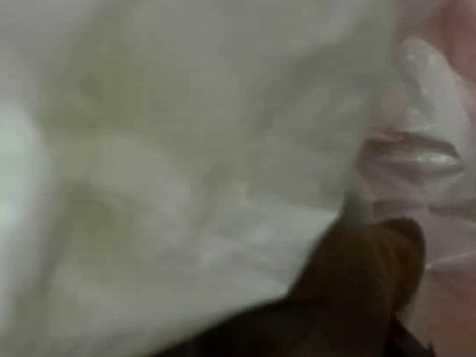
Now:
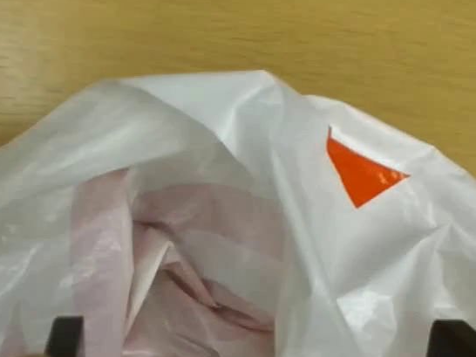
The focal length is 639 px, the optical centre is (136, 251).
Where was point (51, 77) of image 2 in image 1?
out of view
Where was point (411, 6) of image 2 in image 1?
out of view
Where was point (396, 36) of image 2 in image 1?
out of view
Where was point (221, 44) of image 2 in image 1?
out of view
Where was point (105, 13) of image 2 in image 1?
out of view
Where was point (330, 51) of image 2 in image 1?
out of view
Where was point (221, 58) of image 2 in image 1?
out of view
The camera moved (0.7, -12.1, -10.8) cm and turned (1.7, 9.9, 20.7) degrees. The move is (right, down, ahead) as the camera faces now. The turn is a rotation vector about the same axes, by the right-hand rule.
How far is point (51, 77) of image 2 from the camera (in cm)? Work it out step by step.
Same point in image 1: out of view, so can't triangulate
Estimated depth ~ 27.2 cm
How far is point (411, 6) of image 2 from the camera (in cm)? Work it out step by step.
Same point in image 1: out of view, so can't triangulate
Estimated depth ~ 33.3 cm
